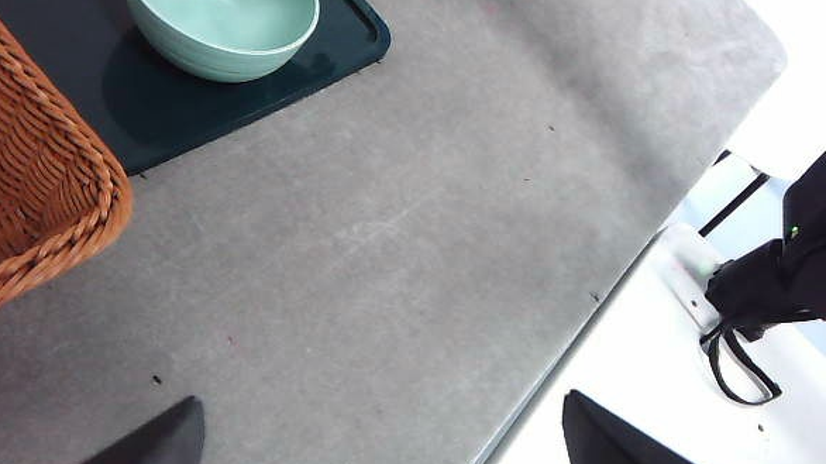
If the image were rotated by two quarter turns, would the wicker basket at 26,192 sit on the right or left?
Right
For a person standing where the camera is and facing the same way, which hand, left or right, is farther from the wicker basket at 26,192?
Right
